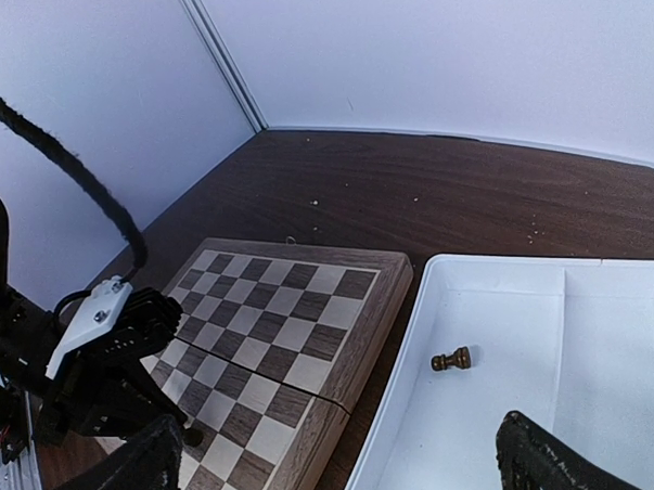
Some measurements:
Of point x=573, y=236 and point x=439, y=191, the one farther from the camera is point x=439, y=191.
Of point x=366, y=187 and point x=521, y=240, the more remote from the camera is point x=366, y=187.
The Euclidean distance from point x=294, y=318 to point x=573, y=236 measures 0.261 meters.
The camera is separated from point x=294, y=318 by 0.313 meters.
